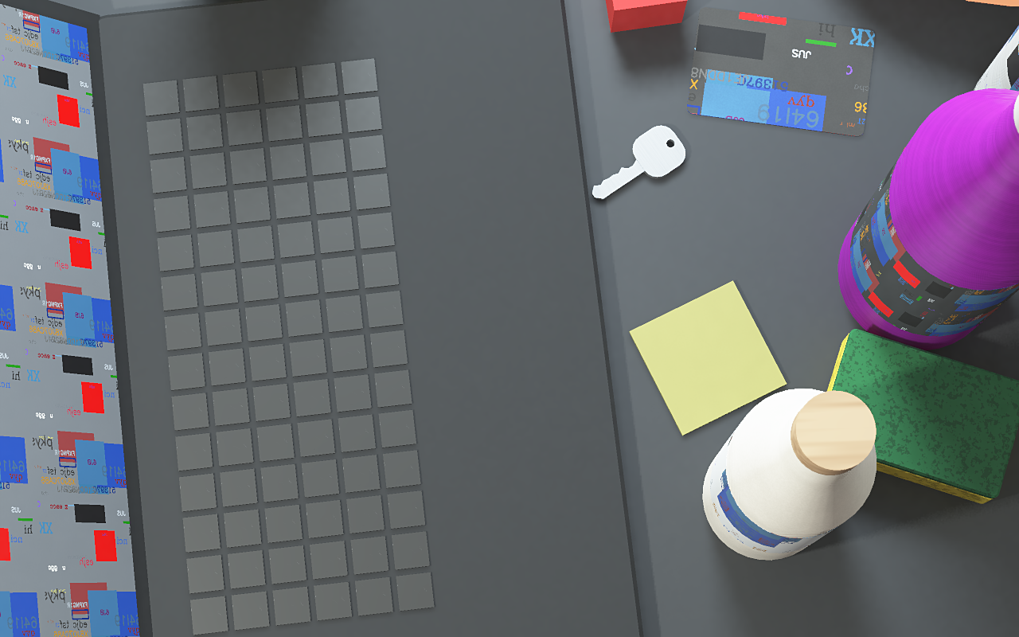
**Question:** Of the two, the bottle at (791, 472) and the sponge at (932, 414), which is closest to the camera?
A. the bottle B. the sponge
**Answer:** A.

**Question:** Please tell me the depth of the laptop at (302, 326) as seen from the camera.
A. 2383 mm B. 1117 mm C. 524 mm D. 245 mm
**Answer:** B.

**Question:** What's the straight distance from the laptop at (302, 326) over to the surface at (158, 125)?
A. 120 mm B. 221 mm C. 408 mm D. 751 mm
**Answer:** A.

